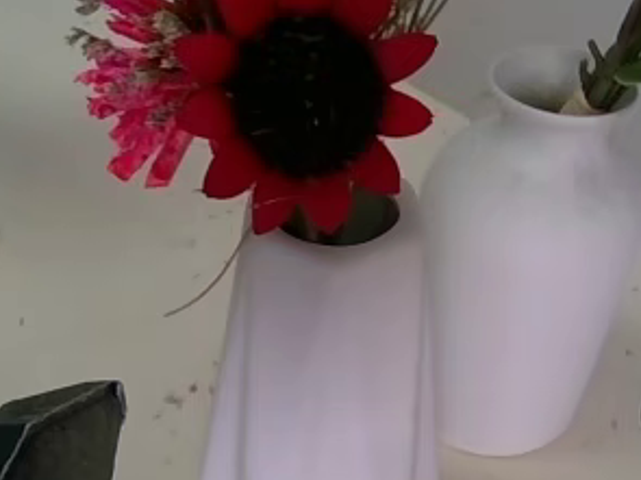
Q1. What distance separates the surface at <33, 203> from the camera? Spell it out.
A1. Forty-three centimetres

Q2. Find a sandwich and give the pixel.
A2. No sandwich in this image

